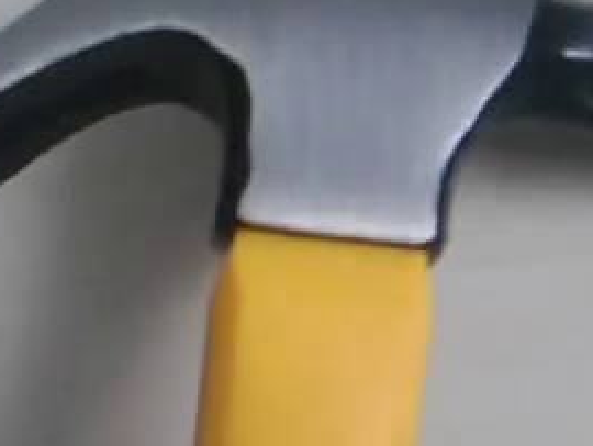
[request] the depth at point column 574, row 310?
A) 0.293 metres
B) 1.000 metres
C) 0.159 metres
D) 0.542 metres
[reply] C
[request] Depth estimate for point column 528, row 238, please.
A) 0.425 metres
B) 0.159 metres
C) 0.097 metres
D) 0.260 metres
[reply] B
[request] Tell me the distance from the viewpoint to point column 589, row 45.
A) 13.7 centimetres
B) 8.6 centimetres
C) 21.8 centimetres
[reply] A
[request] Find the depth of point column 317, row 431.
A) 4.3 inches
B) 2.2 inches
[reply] A
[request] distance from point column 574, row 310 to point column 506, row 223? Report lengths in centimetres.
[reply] 1.5 centimetres
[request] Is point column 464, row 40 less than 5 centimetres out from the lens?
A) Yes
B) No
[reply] B
